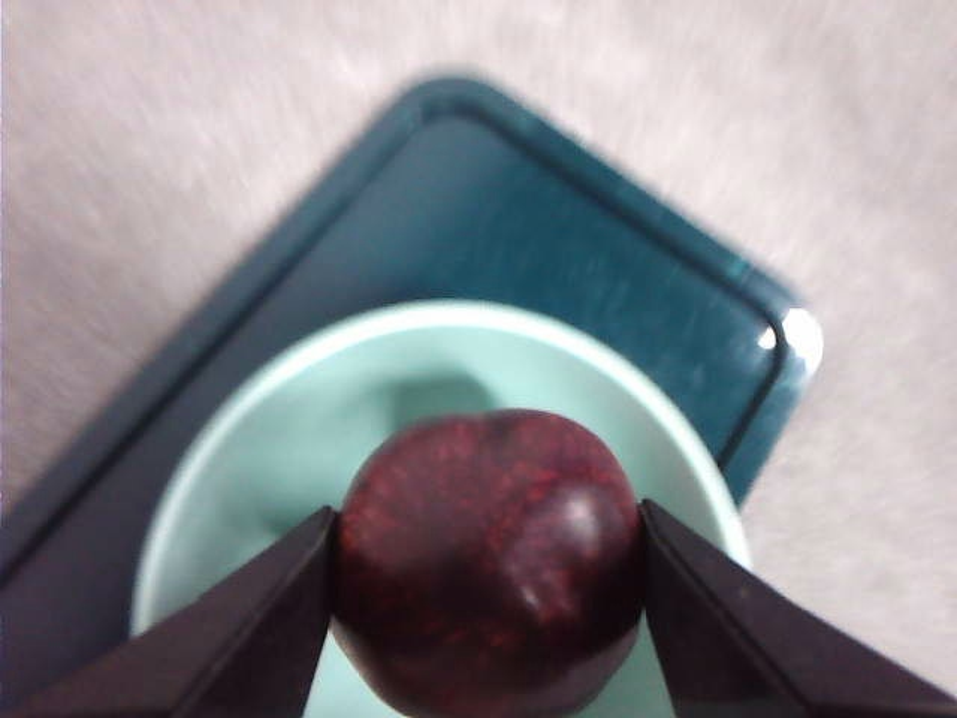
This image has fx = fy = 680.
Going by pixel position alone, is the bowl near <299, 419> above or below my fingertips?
above
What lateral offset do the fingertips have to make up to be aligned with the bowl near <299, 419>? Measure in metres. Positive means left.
0.045
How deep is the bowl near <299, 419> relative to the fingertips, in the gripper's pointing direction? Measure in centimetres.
3.8
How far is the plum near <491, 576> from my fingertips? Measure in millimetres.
29
